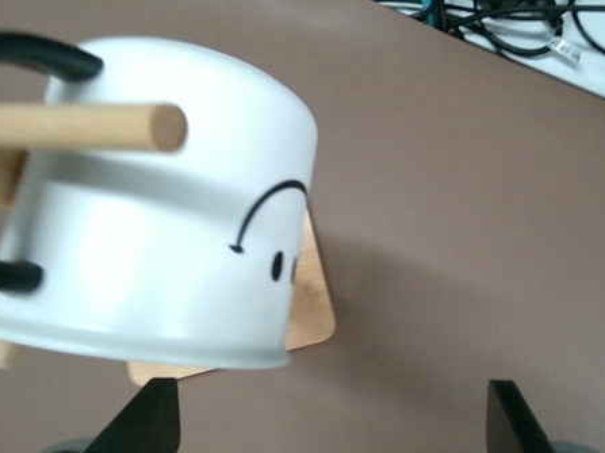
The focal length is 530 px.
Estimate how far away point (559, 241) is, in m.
0.423
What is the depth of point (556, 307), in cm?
41.1
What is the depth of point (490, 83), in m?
0.452
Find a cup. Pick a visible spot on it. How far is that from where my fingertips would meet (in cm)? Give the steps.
Where the fingertips would meet: at (332, 408), depth ~ 16.4 cm
Cup: at (140, 257), depth ~ 13.0 cm
Forward = object depth - fingertip depth = 13.0 - 16.4 = -3.4 cm
Right of the fingertips ~ -4.6 cm
Down from the fingertips ~ -5.0 cm
Straight-line distance = sqrt(forward**2 + right**2 + down**2) = sqrt((-3.4)**2 + (-4.6)**2 + (-5.0)**2) = 7.6 cm
